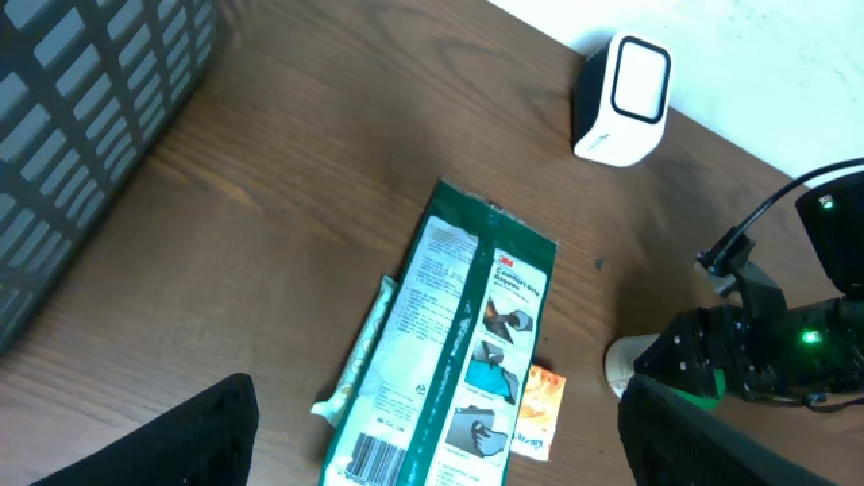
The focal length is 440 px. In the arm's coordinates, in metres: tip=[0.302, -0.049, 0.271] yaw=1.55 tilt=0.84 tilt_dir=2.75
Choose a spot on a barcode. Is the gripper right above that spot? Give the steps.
Barcode: pixel (375, 456)
Spot straight below the gripper: (300, 385)
Gap right in the picture ≈ 0.052 m
Gap up in the picture ≈ -0.047 m
Picture right, in the arm's axes = (cos(yaw), sin(yaw)) = (cos(1.55), sin(1.55)) = (0.021, 1.000)
Picture up, in the arm's axes = (-sin(yaw), cos(yaw)) = (-1.000, 0.021)
Move = gap right × picture right + gap up × picture up = 0.052 × (0.021, 1.000) + (-0.047) × (-1.000, 0.021) = (0.048, 0.051) m
Goal = tip + move = (0.302, -0.049) + (0.048, 0.051) = (0.350, 0.002) m
Length of the move = √(0.048² + 0.051²) = 0.070 m
Lined up (within 0.02 m)? 0.070 ≥ 0.02, so no
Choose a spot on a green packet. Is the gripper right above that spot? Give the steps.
Green packet: pixel (424, 432)
Spot straight below the gripper: (300, 385)
Gap right in the picture ≈ 0.089 m
Gap up in the picture ≈ -0.031 m
Picture right, in the arm's axes = (cos(yaw), sin(yaw)) = (cos(1.55), sin(1.55)) = (0.021, 1.000)
Picture up, in the arm's axes = (-sin(yaw), cos(yaw)) = (-1.000, 0.021)
Move = gap right × picture right + gap up × picture up = 0.089 × (0.021, 1.000) + (-0.031) × (-1.000, 0.021) = (0.033, 0.088) m
Goal = tip + move = (0.302, -0.049) + (0.033, 0.088) = (0.335, 0.039) m
Length of the move = √(0.033² + 0.088²) = 0.094 m
Lined up (within 0.02 m)? 0.094 ≥ 0.02, so no
